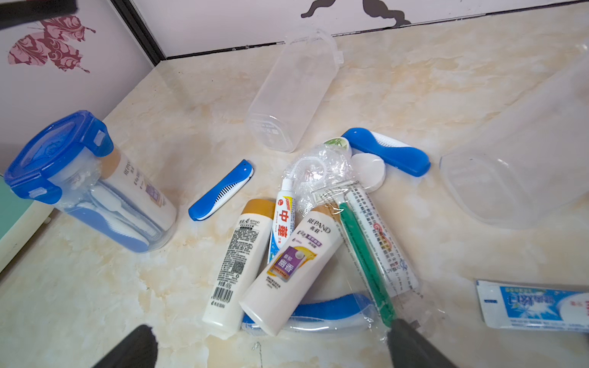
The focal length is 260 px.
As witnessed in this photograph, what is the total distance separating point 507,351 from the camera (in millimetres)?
174

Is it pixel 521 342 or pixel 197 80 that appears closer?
pixel 521 342

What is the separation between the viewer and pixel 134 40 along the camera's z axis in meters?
0.68

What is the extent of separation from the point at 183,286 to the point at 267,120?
0.637 ft

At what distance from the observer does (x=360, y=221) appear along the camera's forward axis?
21.7 centimetres

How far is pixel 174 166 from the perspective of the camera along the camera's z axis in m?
0.39

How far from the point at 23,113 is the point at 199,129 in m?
0.42

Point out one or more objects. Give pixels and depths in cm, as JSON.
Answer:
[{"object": "round tub", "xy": [369, 171], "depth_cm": 27.3}, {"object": "wrapped razor", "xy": [366, 265], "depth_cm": 20.2}, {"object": "closed jar", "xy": [89, 185], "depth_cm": 21.8}, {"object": "toothpaste tube", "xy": [283, 224], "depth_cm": 24.9}]

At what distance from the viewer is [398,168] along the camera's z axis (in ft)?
0.90

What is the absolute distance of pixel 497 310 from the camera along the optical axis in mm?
184

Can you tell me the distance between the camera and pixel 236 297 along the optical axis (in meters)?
0.21

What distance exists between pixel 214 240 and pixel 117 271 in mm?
134

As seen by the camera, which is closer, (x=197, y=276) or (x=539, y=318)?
(x=539, y=318)

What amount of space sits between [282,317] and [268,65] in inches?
16.88

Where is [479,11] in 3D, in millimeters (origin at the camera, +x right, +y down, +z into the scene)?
(280, -244, 426)

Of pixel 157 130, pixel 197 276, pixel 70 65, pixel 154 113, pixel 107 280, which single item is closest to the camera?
pixel 197 276

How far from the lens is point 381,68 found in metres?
0.39

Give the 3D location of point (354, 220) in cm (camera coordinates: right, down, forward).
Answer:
(4.8, 2.8, 21.9)
